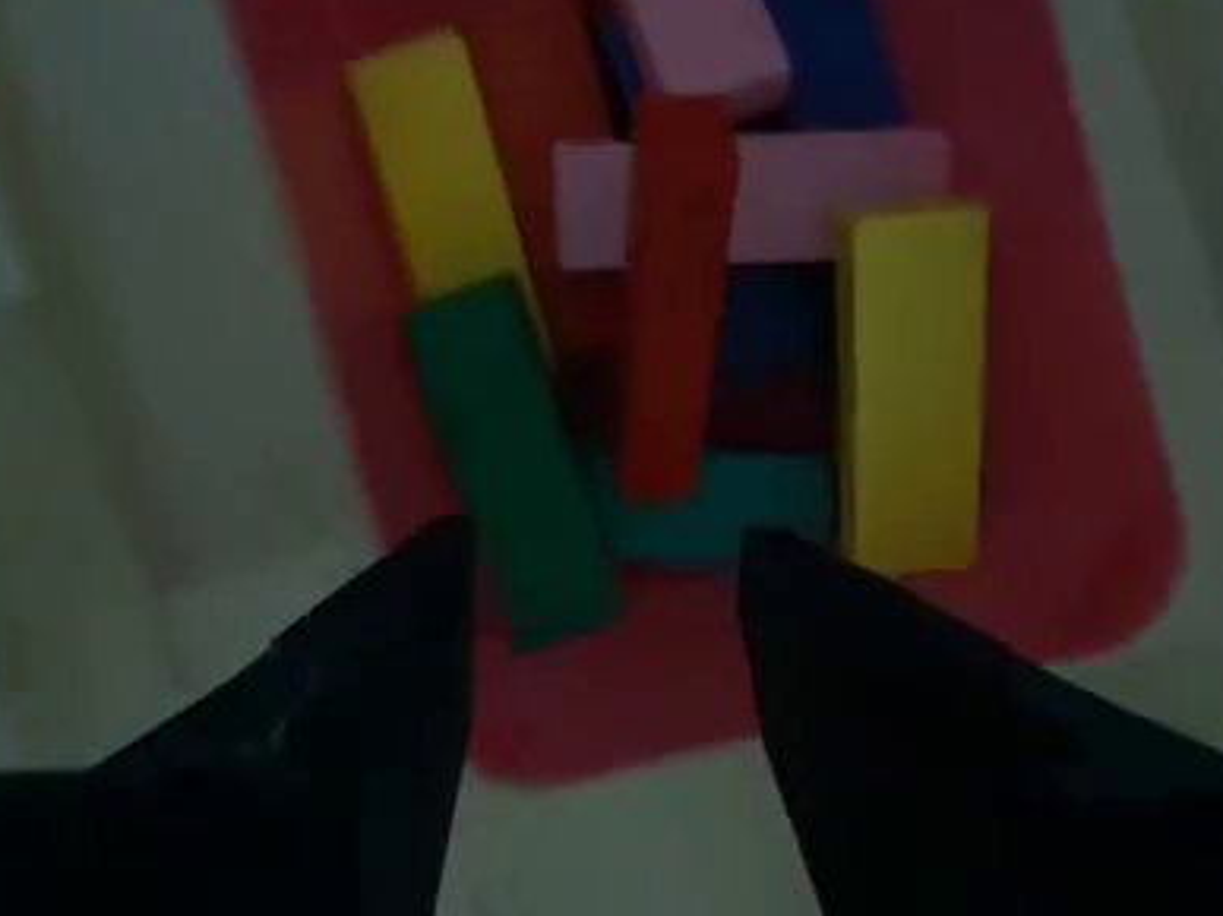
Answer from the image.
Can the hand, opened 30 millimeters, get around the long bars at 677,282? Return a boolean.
true
